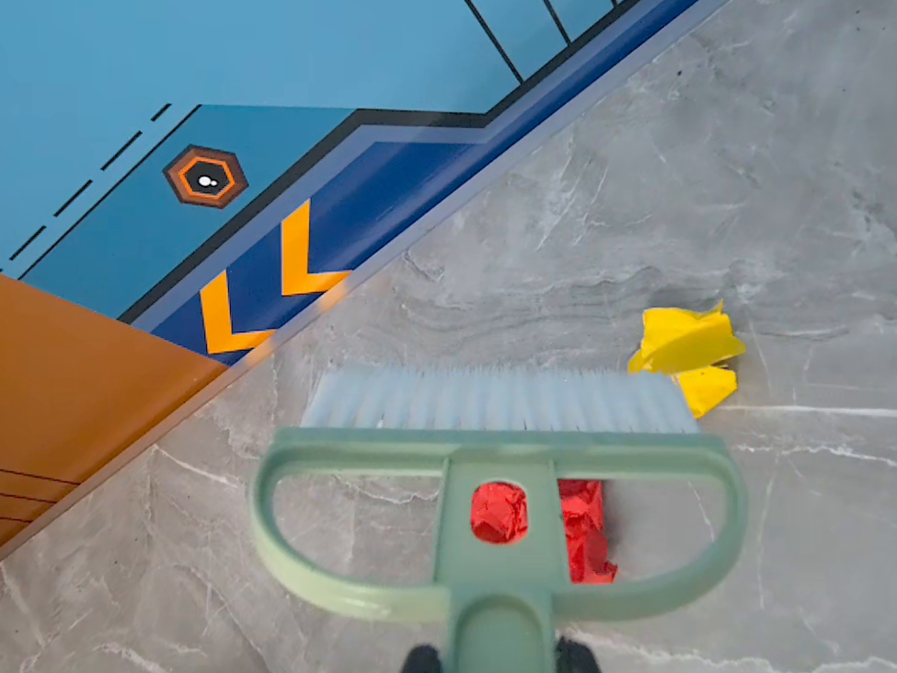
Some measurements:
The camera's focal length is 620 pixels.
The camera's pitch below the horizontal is 49°.
